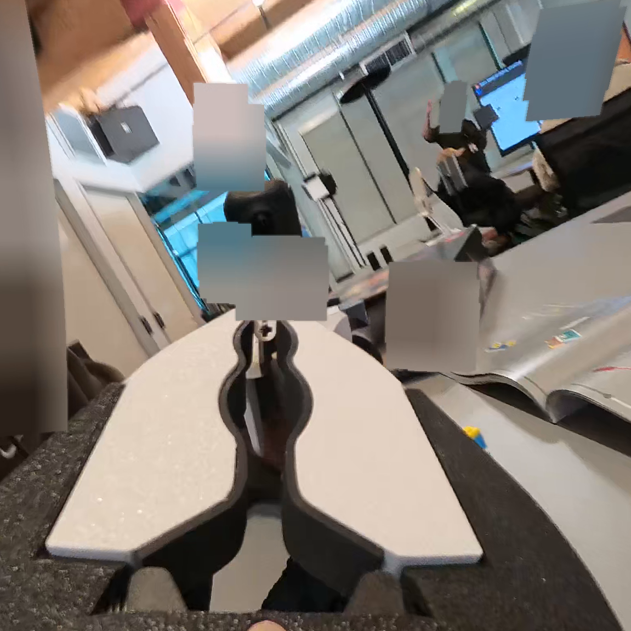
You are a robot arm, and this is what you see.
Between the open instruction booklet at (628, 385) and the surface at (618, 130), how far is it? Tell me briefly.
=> Just about 7.5 feet.
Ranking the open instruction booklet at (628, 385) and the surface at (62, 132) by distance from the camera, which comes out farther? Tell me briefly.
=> Farther: the surface at (62, 132)
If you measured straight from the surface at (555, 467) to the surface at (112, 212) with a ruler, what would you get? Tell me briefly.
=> Around 13.8 feet.
